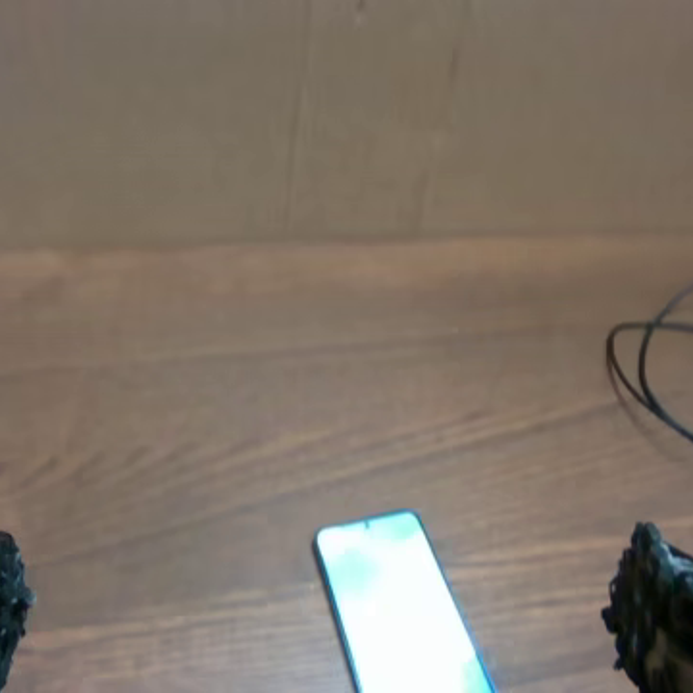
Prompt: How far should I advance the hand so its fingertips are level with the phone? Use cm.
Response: approximately 18.2 cm

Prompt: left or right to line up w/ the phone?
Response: right

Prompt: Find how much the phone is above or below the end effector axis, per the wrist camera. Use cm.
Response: 24.6 cm down

